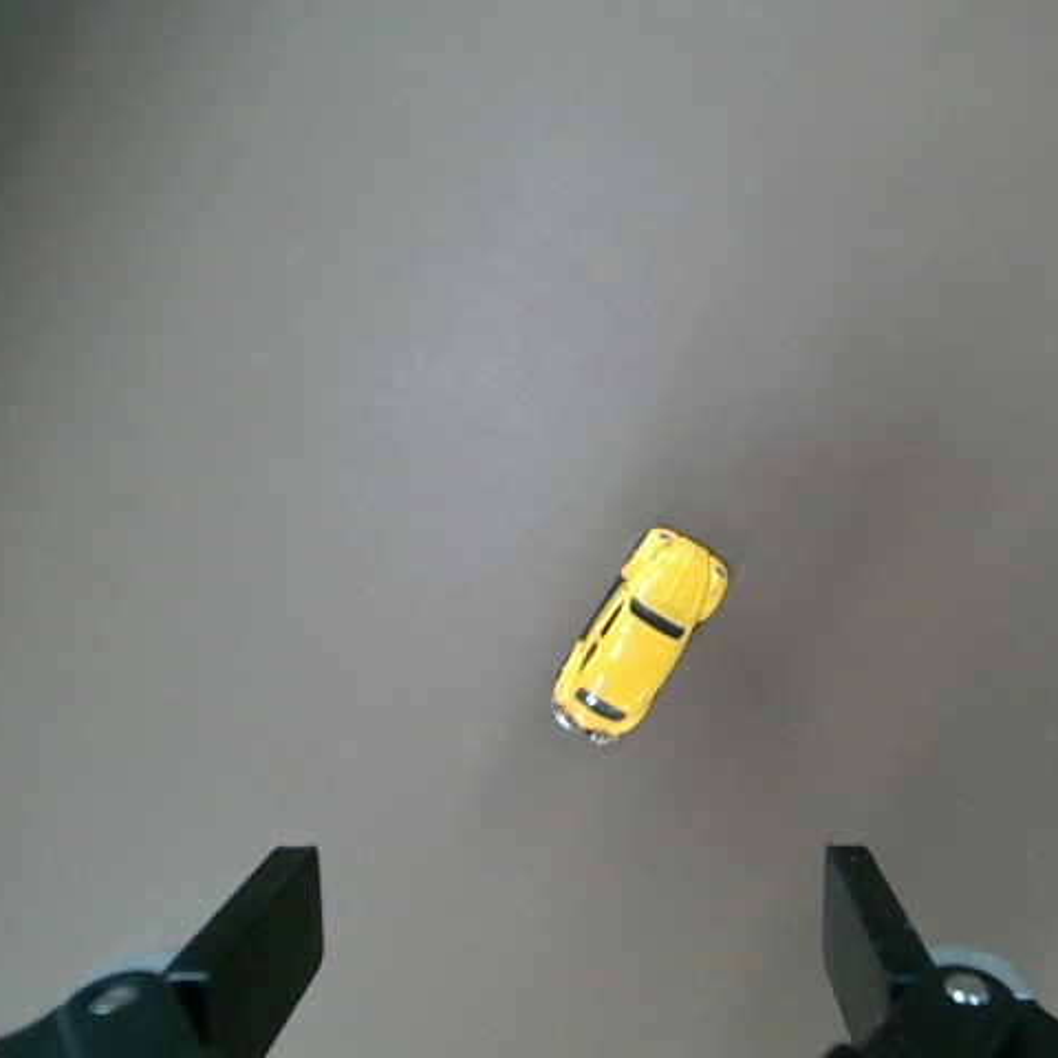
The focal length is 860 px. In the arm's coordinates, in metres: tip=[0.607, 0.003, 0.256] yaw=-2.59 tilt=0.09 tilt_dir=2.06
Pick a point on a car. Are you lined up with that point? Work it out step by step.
Car: pixel (640, 633)
Spot straight below the gripper: (610, 569)
Gap right in the image ≈ 0.014 m
Gap up in the image ≈ -0.024 m
Image right, in the arm's axes = (cos(yaw), sin(yaw)) = (cos(-2.59), sin(-2.59)) = (-0.852, -0.524)
Image up, in the arm's axes = (-sin(yaw), cos(yaw)) = (0.524, -0.852)
Move = gap right × image right + gap up × image up = 0.014 × (-0.852, -0.524) + (-0.024) × (0.524, -0.852) = (-0.025, 0.013) m
Target = tip + move = (0.607, 0.003) + (-0.025, 0.013) = (0.582, 0.016) m
Distance to move = √((-0.025)² + 0.013²) = 0.028 m
Lined up (within 0.02 m)? 0.028 ≥ 0.02, so no
